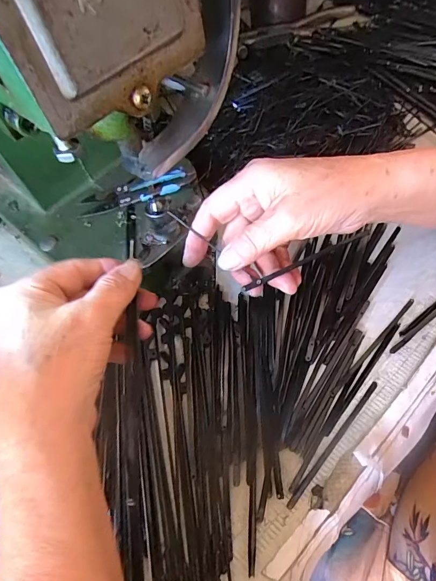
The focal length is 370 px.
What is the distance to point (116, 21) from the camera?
17.0 cm

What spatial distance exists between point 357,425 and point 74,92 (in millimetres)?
233

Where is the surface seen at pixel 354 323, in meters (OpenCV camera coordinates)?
(0.103, 0.026, 0.267)

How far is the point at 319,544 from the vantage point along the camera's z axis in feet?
0.621

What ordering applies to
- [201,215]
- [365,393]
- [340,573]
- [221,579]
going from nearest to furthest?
[221,579] → [365,393] → [201,215] → [340,573]

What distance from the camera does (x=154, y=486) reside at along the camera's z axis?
0.230m

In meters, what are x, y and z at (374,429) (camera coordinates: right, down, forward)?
(0.101, 0.090, 0.220)

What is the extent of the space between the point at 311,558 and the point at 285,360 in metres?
0.123

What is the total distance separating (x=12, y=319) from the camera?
190mm

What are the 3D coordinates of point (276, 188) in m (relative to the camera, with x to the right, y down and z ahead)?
(0.038, -0.062, 0.242)

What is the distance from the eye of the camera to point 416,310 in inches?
10.45

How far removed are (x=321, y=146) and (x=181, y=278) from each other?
181mm

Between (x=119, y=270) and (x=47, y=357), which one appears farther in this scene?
(x=119, y=270)

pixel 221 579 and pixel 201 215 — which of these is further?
pixel 201 215

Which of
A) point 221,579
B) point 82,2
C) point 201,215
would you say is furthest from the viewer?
point 201,215

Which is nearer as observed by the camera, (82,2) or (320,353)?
(82,2)

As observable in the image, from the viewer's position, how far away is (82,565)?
14.2 centimetres

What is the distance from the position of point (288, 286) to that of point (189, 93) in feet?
0.452

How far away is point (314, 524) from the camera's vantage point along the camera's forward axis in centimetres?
19.7

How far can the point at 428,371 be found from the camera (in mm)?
235

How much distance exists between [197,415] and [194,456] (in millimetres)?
27

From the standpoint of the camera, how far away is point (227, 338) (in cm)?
27.2

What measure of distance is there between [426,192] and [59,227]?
0.285 metres
